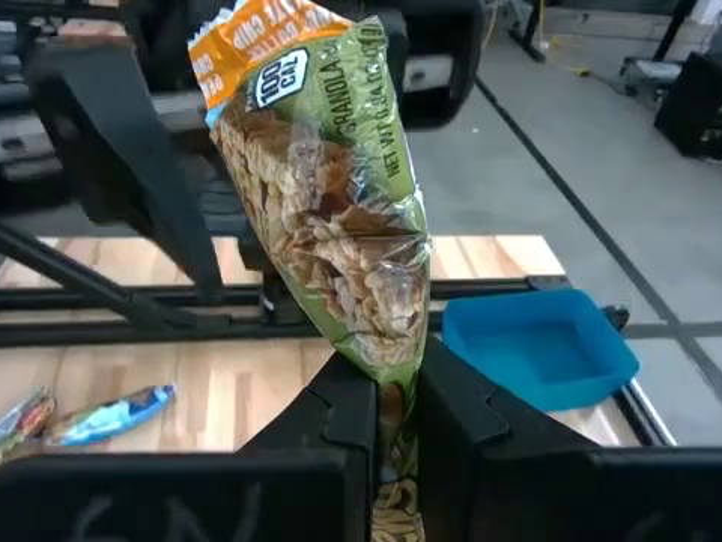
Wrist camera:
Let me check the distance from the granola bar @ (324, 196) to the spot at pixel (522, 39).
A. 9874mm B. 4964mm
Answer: B.
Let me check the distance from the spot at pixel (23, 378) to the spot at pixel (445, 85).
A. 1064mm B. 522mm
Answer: B.
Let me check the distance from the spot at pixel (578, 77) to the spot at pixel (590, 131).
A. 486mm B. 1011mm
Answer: B.
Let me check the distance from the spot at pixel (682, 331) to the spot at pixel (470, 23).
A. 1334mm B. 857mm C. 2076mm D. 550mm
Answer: C.
